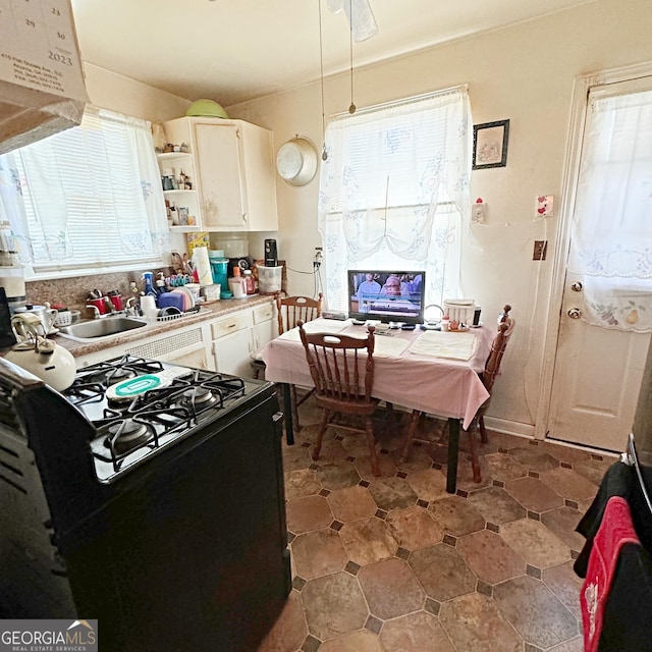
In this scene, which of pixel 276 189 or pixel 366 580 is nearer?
pixel 366 580

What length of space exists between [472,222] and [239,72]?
192 centimetres

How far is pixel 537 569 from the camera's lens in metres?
1.50

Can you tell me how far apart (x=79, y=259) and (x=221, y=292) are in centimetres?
103

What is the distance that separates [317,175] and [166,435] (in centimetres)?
247

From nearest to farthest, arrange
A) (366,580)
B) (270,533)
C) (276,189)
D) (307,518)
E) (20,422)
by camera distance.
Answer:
(20,422)
(270,533)
(366,580)
(307,518)
(276,189)

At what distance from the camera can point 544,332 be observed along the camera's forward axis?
2.26m

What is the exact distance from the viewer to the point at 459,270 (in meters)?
2.42

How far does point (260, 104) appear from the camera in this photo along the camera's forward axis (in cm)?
292

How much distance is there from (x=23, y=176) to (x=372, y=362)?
2.19 m

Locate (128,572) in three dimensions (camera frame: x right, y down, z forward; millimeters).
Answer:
(-422, 526, 756)

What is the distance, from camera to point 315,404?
2.97 meters

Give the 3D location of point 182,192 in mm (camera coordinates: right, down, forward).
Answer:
(-1080, -1011, 2666)

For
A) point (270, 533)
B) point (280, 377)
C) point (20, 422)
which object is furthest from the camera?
point (280, 377)

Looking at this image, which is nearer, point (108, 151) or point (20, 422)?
point (20, 422)

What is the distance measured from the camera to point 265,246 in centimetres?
310

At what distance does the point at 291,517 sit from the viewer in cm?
182

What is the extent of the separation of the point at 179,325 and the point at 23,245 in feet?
3.08

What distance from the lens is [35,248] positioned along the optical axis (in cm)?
207

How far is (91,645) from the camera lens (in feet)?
2.31

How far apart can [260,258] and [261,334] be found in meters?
0.76

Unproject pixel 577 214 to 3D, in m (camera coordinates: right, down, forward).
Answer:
(1.45, -0.65, 2.05)

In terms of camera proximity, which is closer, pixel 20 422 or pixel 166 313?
pixel 20 422
